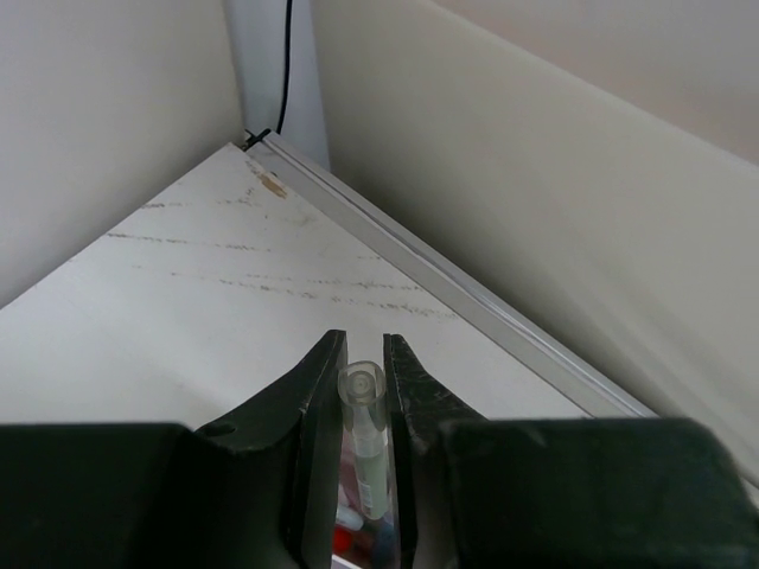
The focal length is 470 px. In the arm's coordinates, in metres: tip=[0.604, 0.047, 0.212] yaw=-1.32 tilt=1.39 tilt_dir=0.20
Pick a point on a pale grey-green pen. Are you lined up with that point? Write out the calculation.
Pale grey-green pen: at (367, 441)
Going straight down, the gripper lands at: (308, 445)
Gap right in the image ≈ 0.000 m
Gap up in the image ≈ -0.033 m
Image right, in the arm's axes = (cos(yaw), sin(yaw)) = (cos(-1.32), sin(-1.32)) = (0.248, -0.969)
Image up, in the arm's axes = (-sin(yaw), cos(yaw)) = (0.969, 0.248)
Move = gap right × image right + gap up × image up = 0.000 × (0.248, -0.969) + (-0.033) × (0.969, 0.248) = (-0.032, -0.008) m
Goal = tip + move = (0.604, 0.047) + (-0.032, -0.008) = (0.572, 0.039) m
Distance to move = √((-0.032)² + (-0.008)²) = 0.033 m
Lined up (within 0.02 m)? 0.033 ≥ 0.02, so no
